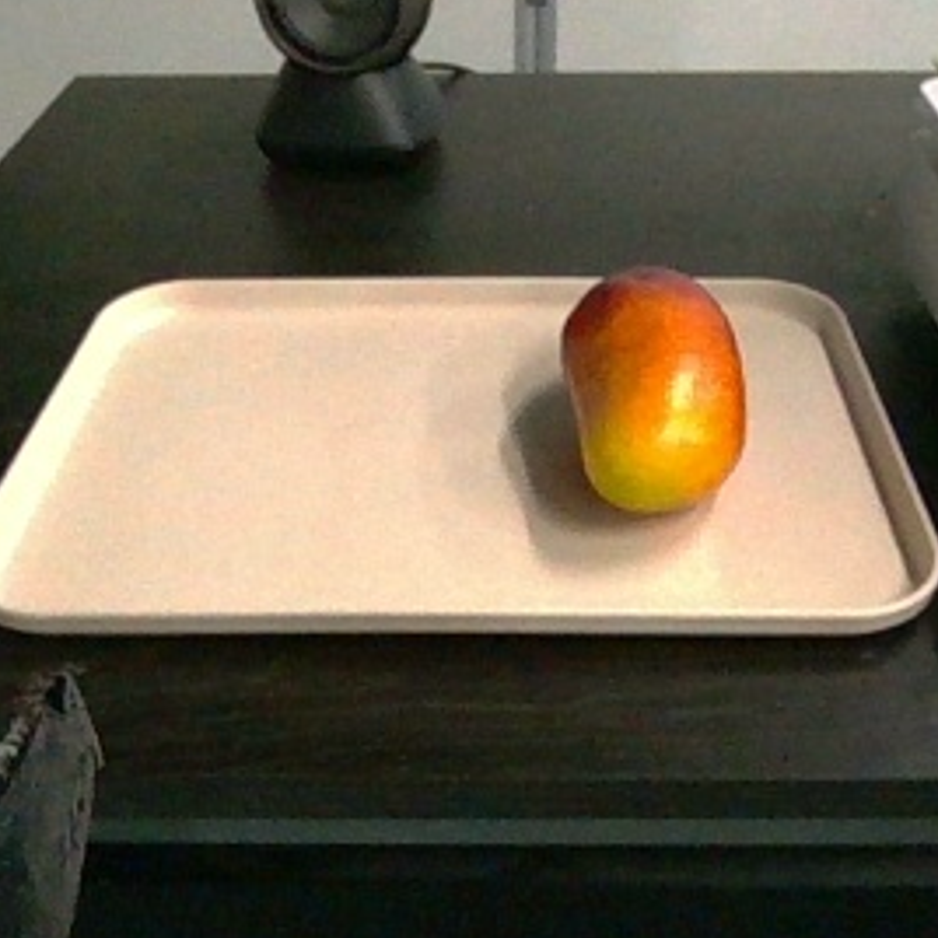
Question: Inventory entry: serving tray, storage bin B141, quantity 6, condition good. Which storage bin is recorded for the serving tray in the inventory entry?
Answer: Bin B141

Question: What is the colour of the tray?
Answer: Pale beige

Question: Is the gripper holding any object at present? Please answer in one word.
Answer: No

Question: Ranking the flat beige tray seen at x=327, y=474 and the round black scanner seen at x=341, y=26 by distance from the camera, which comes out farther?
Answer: The round black scanner

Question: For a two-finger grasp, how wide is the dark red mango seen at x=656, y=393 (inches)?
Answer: Approximately 2.3 inches

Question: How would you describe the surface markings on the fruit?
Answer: The skin is blotched, shading gradually from red at the top to yellow-green at the bottom.

